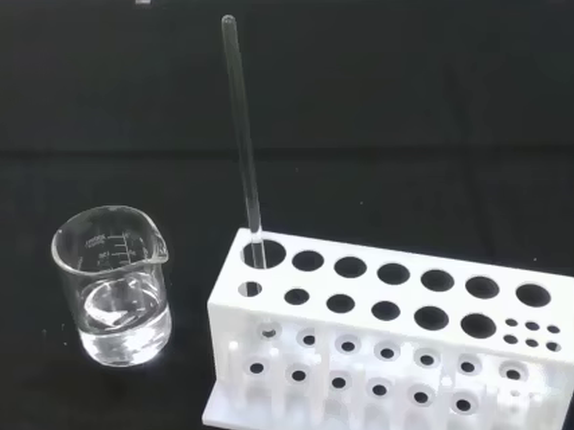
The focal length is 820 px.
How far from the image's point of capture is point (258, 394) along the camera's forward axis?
1.841 feet

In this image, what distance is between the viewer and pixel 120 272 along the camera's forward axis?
0.526 metres

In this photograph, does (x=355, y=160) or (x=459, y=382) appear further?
(x=355, y=160)

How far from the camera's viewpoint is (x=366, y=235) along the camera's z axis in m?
0.684

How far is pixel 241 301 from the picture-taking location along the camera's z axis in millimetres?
516

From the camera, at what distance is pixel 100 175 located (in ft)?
2.473

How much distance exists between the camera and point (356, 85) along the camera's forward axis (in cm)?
85.4

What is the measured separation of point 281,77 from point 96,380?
408 mm

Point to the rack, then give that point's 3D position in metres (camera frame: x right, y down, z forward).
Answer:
(402, 351), at (0.070, 0.083, 0.499)

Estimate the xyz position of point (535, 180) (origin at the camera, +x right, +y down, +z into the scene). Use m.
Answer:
(0.223, -0.031, 0.731)

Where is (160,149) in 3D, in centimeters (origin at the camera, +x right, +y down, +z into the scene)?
(-11.9, -6.2, 78.0)

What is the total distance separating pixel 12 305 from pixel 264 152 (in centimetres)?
26.3

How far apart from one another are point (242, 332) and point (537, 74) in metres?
0.494

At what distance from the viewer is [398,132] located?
2.594ft

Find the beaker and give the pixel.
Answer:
(114,304)

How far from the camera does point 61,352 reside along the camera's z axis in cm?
60.4

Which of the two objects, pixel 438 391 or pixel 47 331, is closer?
pixel 438 391

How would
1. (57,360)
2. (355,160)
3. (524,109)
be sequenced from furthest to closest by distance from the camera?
(524,109), (355,160), (57,360)

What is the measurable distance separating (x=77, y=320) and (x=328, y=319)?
0.181 metres
